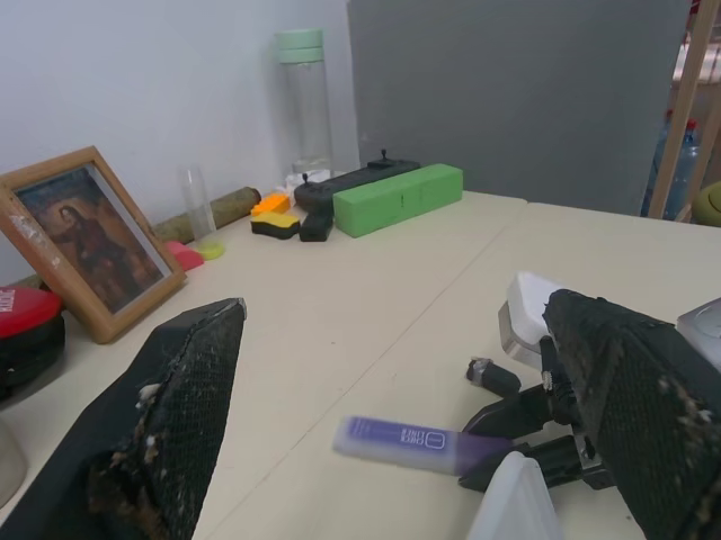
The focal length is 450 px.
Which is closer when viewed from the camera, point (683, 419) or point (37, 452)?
point (683, 419)

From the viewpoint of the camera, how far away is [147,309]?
1.556ft

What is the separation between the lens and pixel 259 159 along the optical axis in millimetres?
749

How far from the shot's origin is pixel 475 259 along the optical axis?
512mm

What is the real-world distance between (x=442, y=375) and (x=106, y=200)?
39.1 centimetres

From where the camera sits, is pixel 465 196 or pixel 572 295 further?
pixel 465 196

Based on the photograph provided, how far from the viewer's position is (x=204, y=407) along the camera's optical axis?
0.076 meters

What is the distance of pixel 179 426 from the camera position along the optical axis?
0.218 ft

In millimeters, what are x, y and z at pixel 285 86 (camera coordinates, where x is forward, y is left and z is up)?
(747, 127, 316)

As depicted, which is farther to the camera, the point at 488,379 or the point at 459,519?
the point at 488,379

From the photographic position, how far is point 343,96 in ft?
2.834

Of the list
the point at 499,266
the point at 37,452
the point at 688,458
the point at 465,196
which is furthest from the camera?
the point at 465,196

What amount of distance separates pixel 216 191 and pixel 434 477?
1.852 feet

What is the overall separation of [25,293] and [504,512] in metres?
0.434

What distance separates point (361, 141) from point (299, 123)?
0.213m

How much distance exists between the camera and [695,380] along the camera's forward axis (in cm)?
6.3

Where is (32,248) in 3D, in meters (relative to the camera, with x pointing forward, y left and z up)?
(0.390, 0.292, 0.022)

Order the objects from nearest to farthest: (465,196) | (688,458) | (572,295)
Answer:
(688,458), (572,295), (465,196)

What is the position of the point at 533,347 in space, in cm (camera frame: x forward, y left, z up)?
(20.9, -8.2, -3.6)

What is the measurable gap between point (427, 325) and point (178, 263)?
1.005 feet

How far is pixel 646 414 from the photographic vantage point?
0.069 meters

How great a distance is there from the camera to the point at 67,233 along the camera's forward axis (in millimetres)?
422

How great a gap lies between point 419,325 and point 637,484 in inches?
13.28
